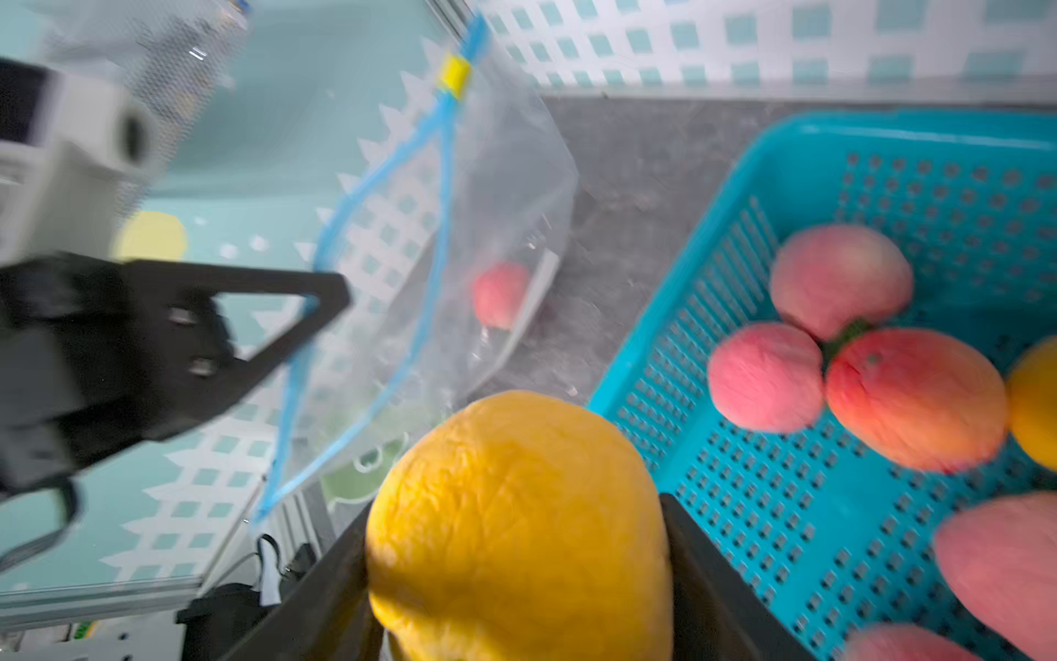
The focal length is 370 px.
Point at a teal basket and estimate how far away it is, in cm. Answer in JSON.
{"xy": [820, 519], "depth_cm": 23.9}
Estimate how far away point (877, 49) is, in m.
0.322
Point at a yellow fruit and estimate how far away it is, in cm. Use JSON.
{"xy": [519, 565], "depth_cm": 6.3}
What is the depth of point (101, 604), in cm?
58.2
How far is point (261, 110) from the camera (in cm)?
49.7
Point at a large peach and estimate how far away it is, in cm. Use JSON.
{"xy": [915, 393], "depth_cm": 18.7}
